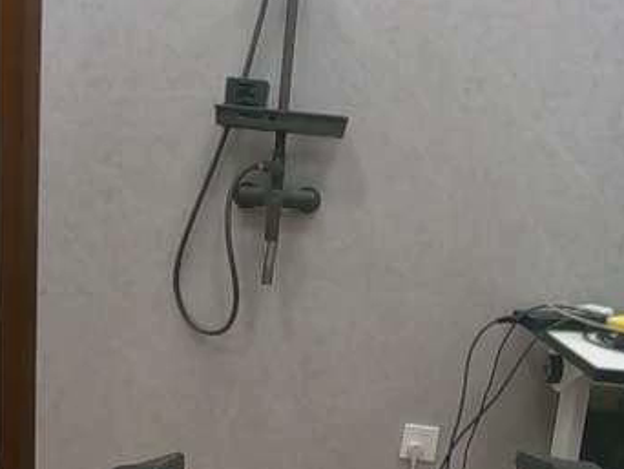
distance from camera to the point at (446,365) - 1.68 m
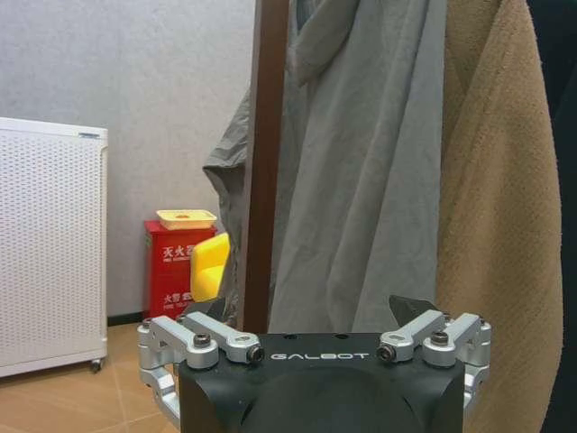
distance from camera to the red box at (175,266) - 1.87 m
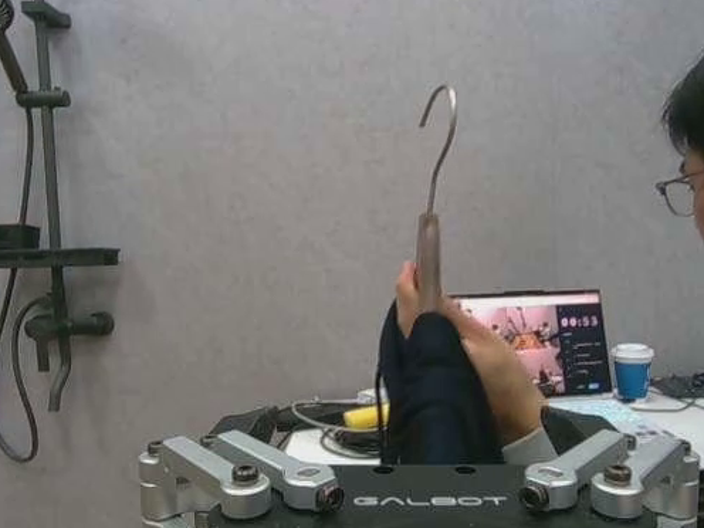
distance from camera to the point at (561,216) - 1.33 m
